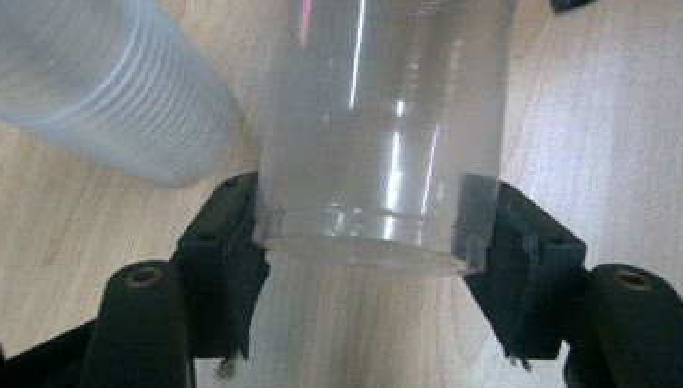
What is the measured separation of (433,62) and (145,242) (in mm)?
187

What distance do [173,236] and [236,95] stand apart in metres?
0.084

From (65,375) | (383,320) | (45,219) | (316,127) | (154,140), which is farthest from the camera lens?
(45,219)

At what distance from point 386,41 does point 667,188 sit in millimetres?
171

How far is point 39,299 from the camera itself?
212 millimetres

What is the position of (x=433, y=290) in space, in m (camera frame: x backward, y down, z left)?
(-0.186, 0.044, -0.042)

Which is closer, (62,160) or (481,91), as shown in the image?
(481,91)

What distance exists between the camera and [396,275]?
18.9cm

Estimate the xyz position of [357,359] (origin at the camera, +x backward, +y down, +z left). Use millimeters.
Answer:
(-184, 75, -7)

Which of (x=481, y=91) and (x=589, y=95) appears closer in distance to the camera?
(x=481, y=91)

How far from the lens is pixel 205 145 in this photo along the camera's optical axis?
0.193 meters

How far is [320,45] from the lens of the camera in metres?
0.083

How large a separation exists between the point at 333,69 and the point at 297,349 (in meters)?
0.146

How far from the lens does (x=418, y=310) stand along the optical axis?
0.185 meters

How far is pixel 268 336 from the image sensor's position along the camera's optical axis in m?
0.191

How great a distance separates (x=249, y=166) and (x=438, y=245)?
15.2 cm

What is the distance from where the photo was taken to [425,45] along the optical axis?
80 mm

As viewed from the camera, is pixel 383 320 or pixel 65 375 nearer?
pixel 65 375

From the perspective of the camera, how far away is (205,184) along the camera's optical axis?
0.700ft

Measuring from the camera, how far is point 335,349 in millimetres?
186

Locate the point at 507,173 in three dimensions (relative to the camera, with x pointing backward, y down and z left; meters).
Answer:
(-0.193, -0.010, -0.078)

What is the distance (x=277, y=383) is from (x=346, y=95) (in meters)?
0.154

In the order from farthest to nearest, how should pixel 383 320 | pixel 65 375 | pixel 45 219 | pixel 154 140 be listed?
pixel 45 219
pixel 383 320
pixel 154 140
pixel 65 375
